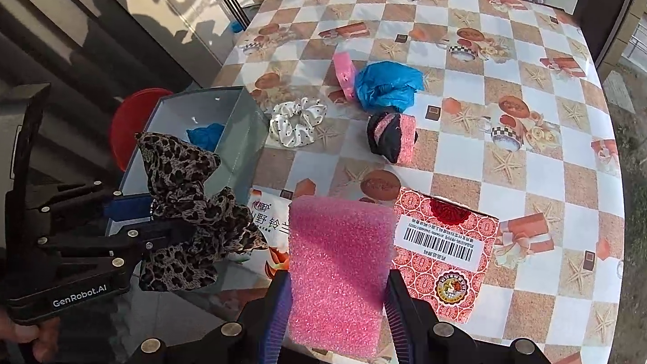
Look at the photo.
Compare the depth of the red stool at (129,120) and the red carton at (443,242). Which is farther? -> The red stool lies farther out.
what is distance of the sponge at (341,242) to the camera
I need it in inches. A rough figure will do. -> Estimated at 5 inches.
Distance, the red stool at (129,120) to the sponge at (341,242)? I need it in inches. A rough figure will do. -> Estimated: 37 inches.
